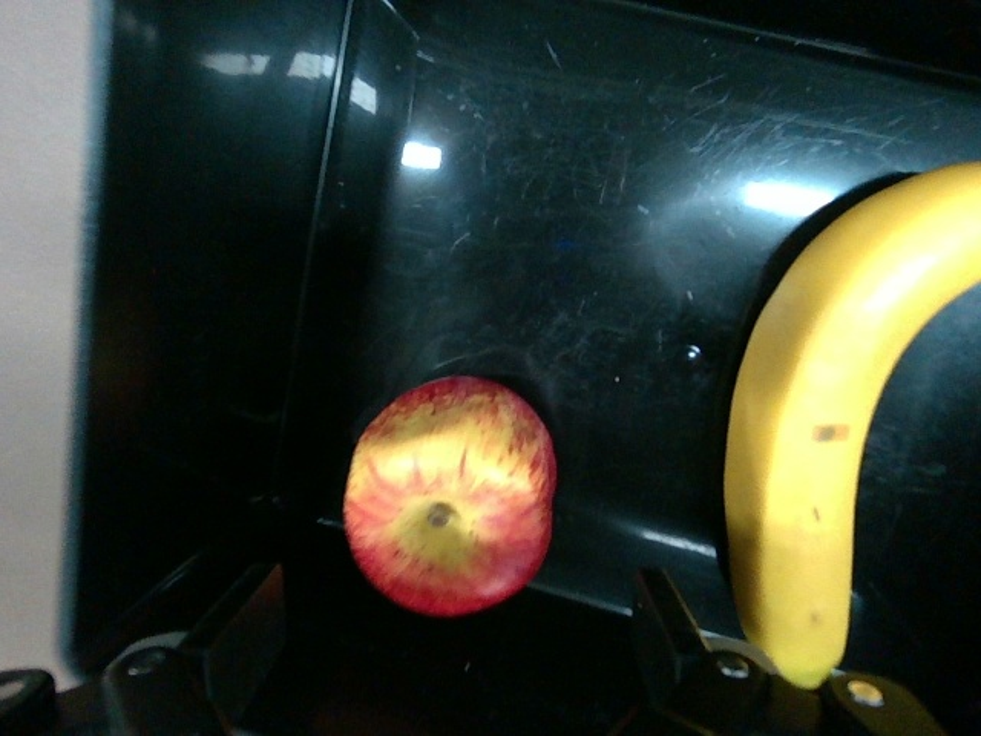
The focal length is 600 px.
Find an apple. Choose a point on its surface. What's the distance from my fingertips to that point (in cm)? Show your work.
Where the fingertips would meet: at (458, 599), depth ≈ 16.4 cm
Apple: at (449, 494), depth ≈ 16.8 cm
Ahead = object depth - fingertip depth = 16.8 - 16.4 = 0.4 cm
Right of the fingertips ≈ -0.3 cm
Down from the fingertips ≈ -2.8 cm
Distance = √(ahead² + right² + down²) = √(0.4² + (-0.3)² + (-2.8)²) = 2.8 cm
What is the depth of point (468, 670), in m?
0.201
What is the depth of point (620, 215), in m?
0.209
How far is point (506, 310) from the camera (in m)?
0.222
